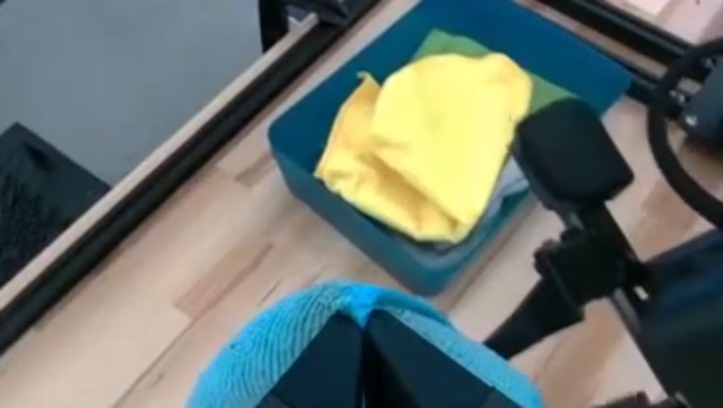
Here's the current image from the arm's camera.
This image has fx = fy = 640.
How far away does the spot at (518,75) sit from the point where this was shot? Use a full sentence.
From the lens, the spot at (518,75) is about 0.527 meters away.
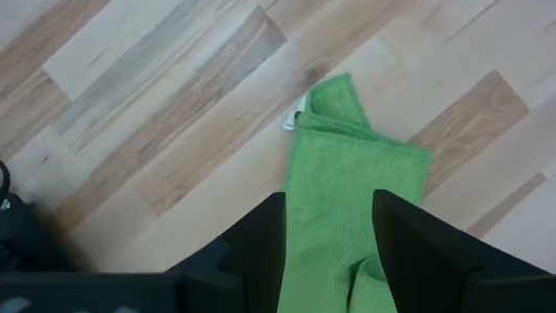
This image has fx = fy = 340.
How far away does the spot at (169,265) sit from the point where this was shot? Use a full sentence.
From the lens, the spot at (169,265) is about 0.315 meters away.
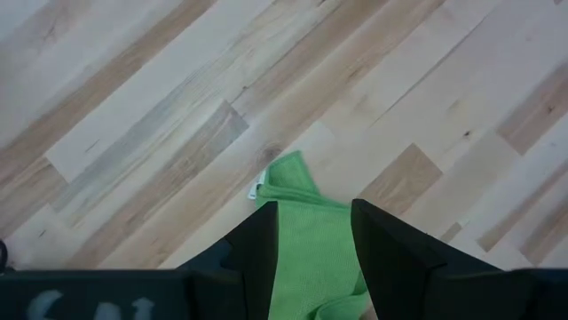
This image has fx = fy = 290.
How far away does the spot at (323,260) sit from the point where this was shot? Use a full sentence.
From the lens, the spot at (323,260) is about 0.278 meters away.
